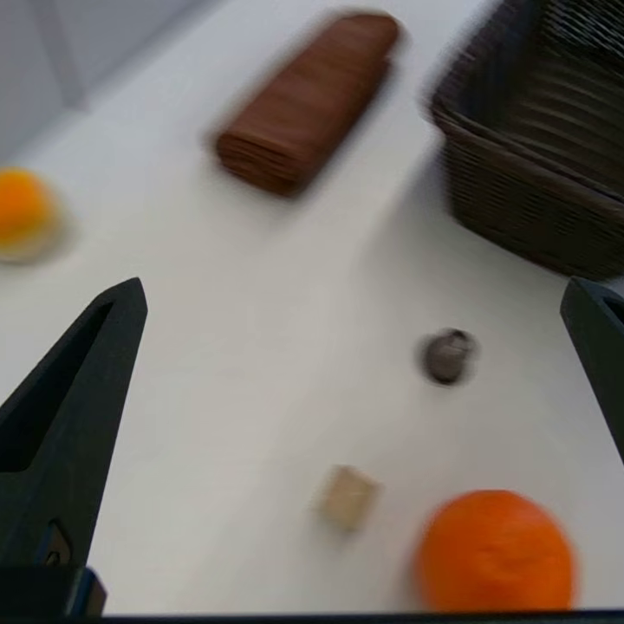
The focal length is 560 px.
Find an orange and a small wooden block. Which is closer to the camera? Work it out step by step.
Orange: pixel (494, 557), depth ≈ 25.5 cm
Small wooden block: pixel (351, 488), depth ≈ 30.2 cm
Depths: 25.5 < 30.2
Closer: orange
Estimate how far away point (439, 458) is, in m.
0.34
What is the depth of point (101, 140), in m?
0.43
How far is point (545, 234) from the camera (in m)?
0.38
